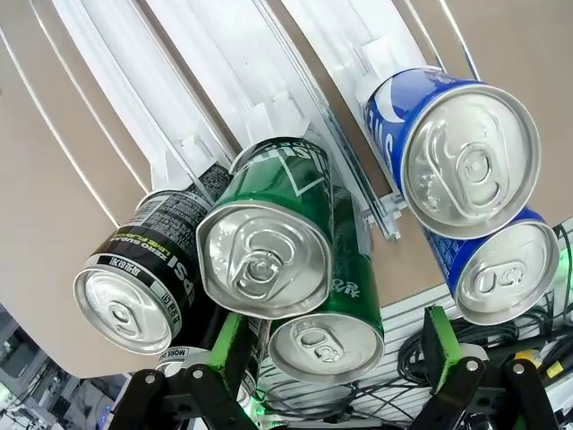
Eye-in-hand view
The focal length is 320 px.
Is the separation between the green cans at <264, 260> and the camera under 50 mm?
No
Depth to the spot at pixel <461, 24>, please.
176 mm
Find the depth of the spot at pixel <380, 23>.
180 mm
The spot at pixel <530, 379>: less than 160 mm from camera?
Yes
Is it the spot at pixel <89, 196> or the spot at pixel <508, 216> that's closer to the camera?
The spot at pixel <508, 216>
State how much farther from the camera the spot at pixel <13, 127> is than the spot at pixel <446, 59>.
61 mm
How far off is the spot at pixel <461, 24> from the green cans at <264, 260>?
211 mm
